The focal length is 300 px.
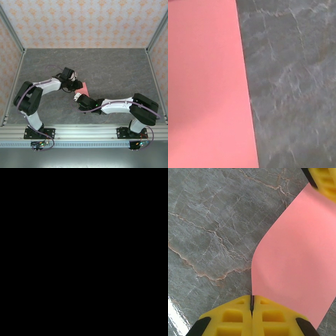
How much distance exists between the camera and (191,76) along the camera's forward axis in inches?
4.67

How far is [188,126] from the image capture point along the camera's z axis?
0.122 metres

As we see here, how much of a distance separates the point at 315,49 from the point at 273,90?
1.53 inches

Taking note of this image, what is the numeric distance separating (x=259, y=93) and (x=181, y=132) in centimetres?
4.8

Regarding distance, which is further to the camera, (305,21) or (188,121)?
(305,21)

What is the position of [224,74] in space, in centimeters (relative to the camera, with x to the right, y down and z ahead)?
(-1.2, -0.4, 13.1)

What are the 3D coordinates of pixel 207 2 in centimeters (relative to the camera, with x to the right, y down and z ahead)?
(-1.8, -3.2, 11.9)

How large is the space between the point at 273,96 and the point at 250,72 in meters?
0.023

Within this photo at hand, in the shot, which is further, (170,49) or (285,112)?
(285,112)

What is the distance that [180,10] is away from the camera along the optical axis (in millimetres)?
111

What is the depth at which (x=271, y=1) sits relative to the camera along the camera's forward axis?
14.7 centimetres

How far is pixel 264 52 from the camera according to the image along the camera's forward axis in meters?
0.150

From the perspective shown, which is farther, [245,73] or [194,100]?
[245,73]

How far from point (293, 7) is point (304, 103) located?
5.7 cm

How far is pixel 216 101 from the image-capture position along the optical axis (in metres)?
0.131

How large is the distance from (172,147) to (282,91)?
70 mm

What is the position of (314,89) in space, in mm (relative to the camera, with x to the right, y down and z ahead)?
(37, 3, 184)

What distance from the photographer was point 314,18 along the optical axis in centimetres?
17.1

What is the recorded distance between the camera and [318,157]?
7.96 inches

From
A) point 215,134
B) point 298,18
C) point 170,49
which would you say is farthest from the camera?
point 298,18

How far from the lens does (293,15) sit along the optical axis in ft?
0.524

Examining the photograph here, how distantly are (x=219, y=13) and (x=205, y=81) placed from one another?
2.8cm

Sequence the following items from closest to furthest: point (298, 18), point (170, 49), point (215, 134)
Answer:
1. point (170, 49)
2. point (215, 134)
3. point (298, 18)
